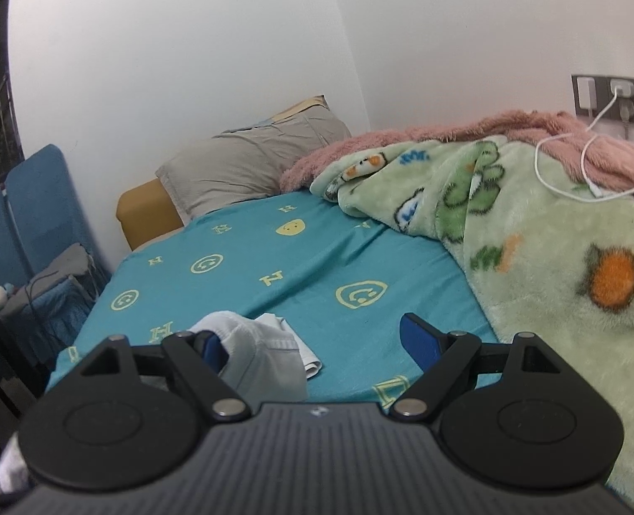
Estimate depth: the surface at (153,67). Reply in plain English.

It's roughly 91.6 centimetres from the lens.

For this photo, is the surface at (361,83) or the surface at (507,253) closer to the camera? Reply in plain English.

That's the surface at (507,253).

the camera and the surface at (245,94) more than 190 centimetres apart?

No.

